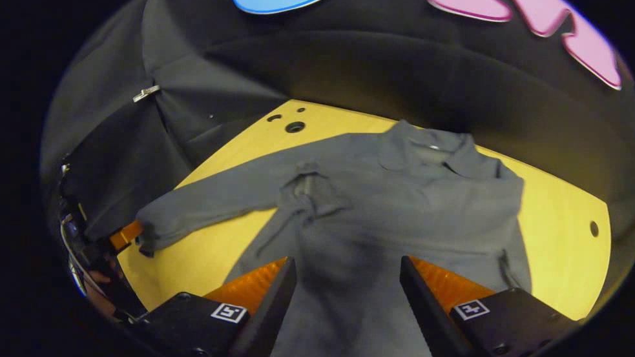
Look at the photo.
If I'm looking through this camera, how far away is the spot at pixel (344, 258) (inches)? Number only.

10.6

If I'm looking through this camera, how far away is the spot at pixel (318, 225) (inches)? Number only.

12.5

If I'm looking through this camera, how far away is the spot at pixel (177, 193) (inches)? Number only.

16.3

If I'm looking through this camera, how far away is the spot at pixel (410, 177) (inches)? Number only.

13.8

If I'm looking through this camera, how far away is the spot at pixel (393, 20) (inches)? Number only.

9.0

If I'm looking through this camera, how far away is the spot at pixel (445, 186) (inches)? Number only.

12.5

